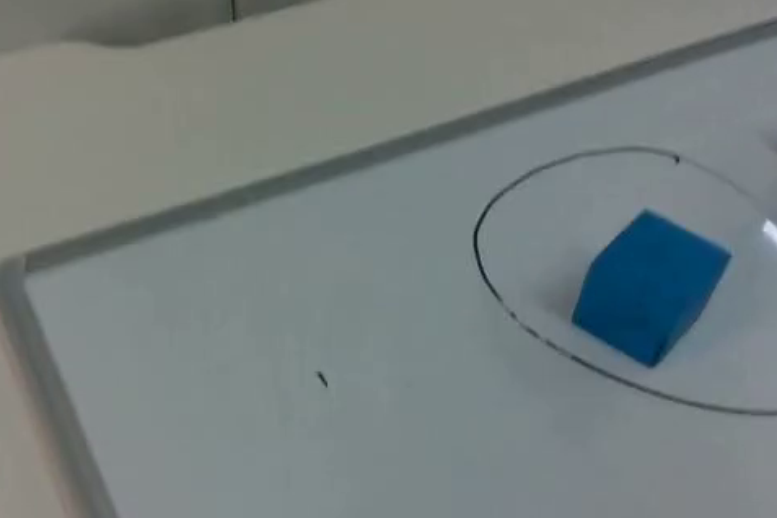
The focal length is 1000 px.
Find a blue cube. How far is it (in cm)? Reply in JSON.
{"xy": [649, 287], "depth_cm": 48.9}
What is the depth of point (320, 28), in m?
0.708
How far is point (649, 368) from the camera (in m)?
0.516
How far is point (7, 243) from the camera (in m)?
0.568
